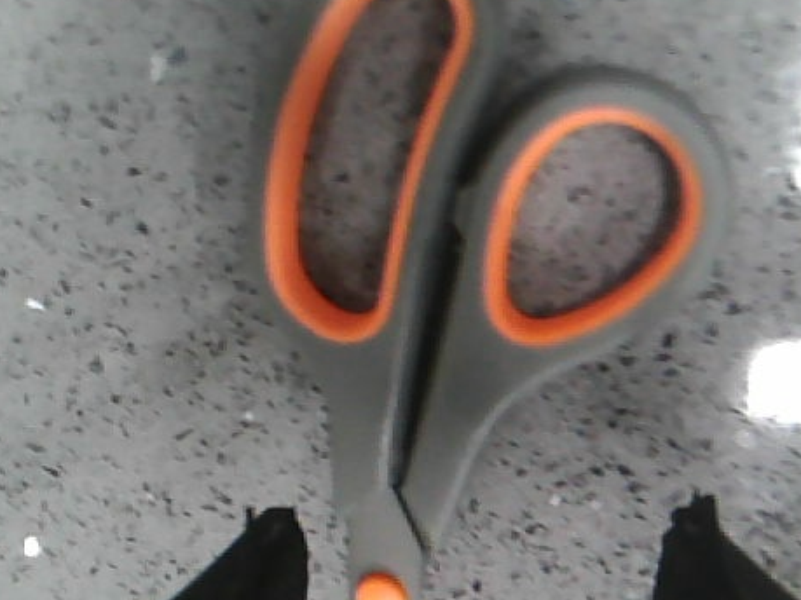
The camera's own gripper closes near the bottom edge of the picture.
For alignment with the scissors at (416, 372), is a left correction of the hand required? Yes
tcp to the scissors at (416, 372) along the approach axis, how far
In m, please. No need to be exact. About 0.05m
